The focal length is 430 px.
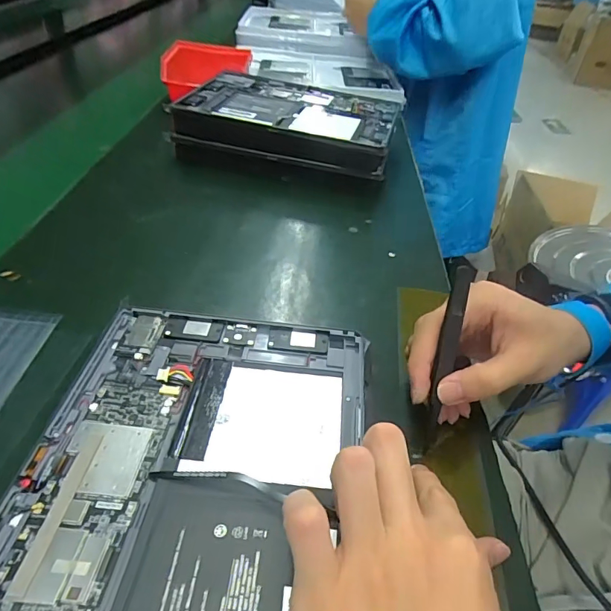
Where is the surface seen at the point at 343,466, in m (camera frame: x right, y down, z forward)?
(0.015, 0.063, 0.163)

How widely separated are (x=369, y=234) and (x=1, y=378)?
0.333 metres

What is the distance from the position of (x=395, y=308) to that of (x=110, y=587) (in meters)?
0.272

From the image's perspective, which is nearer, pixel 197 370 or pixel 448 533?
pixel 448 533

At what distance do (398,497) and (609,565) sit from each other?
0.247 metres

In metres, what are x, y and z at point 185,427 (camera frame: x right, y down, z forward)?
(-0.066, 0.068, 0.236)

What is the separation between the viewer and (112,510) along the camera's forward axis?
20.0cm

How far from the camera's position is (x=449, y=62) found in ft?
2.341

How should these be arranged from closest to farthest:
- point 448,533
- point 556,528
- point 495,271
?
point 448,533 < point 556,528 < point 495,271

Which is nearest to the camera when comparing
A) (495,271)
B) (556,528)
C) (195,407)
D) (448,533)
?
(448,533)

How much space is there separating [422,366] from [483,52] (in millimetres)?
675

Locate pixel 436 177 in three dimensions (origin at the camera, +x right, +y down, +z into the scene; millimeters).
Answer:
(268, -260, 874)

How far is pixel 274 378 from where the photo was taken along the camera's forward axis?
26.4 centimetres

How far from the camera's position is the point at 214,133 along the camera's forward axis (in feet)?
1.727

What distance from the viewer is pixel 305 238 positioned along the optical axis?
1.403 feet

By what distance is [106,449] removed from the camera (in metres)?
0.222

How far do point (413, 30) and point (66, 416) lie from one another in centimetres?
78.1

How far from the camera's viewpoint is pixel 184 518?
0.198m

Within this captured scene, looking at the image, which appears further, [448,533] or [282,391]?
[282,391]

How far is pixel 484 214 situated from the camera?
1.060 meters

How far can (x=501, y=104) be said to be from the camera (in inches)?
32.73

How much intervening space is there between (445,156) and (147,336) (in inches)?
29.95
